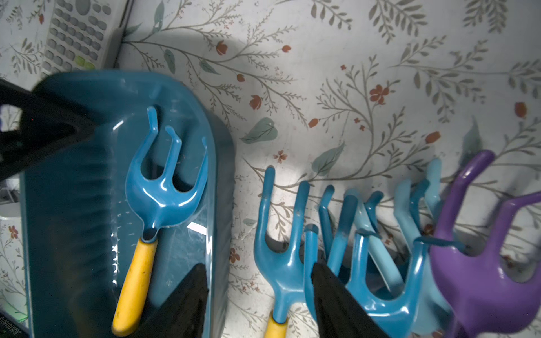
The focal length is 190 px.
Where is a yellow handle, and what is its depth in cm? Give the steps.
Position in the image: (126, 318)
Opposite edges: (123, 283), (147, 290)
Apparent size = sqrt((147 - 123)**2 + (290 - 283)**2) = 25 px
Physical size ~ 2.4 cm
Depth = focal length * physical size / apparent size = 190 * 2.4 / 25 = 18.2 cm
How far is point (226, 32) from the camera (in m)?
0.171
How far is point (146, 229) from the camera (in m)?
0.187
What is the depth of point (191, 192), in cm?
18.1
